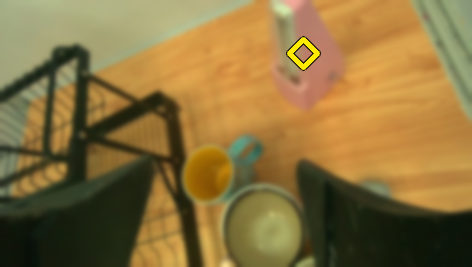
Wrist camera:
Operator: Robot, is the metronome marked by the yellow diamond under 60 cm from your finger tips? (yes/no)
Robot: yes
